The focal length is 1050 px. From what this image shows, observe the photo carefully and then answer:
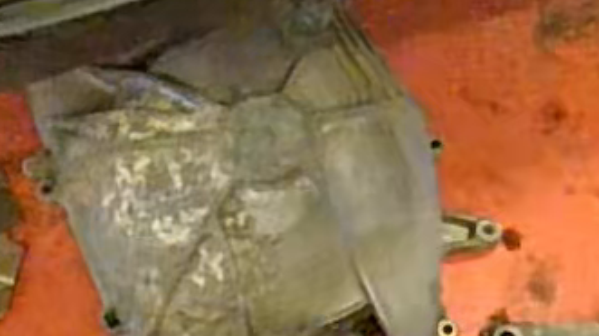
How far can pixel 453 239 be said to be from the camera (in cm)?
63.5

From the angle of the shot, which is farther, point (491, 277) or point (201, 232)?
point (491, 277)

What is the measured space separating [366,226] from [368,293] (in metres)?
0.036

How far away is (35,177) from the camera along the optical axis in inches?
25.39

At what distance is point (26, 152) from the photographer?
0.653m

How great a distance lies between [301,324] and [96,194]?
13.9 cm

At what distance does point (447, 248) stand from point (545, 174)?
0.298ft

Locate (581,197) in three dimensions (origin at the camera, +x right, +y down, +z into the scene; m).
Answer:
(0.178, 0.019, 0.667)

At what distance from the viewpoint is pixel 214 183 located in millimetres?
562

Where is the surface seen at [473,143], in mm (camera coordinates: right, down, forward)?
(111, -16, 676)

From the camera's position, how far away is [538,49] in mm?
704

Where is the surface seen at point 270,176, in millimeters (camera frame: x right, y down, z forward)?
(-15, 4, 559)

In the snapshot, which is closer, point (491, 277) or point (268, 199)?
point (268, 199)

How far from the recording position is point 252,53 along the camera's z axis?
0.601 m

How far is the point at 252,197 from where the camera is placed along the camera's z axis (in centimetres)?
55.7

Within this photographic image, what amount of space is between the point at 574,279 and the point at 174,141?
259mm

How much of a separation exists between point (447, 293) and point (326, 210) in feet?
0.398

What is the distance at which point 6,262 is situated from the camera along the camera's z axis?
2.065 ft

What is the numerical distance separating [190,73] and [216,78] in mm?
17

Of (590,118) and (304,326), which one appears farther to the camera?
(590,118)

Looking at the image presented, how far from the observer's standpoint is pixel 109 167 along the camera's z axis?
23.13 inches
